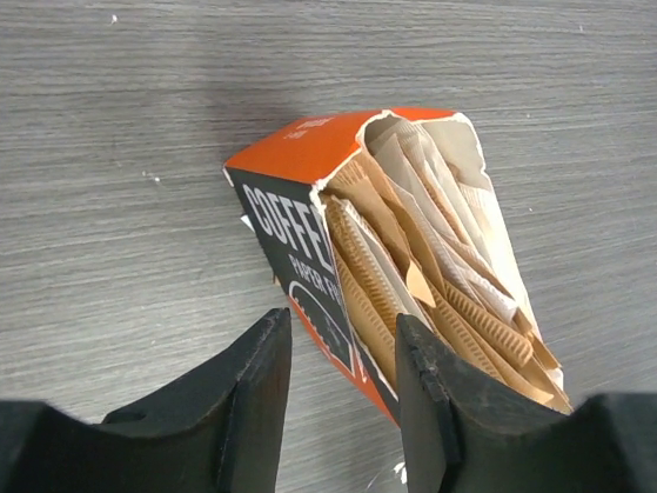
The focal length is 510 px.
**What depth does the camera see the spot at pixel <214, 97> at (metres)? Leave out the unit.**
0.254

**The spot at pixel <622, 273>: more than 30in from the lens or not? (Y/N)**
N

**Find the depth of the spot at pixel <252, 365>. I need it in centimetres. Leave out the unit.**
9.8

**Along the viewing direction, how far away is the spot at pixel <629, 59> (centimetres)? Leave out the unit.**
35.5

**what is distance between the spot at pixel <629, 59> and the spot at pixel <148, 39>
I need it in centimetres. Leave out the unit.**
32.3

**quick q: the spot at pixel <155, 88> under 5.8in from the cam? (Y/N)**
N

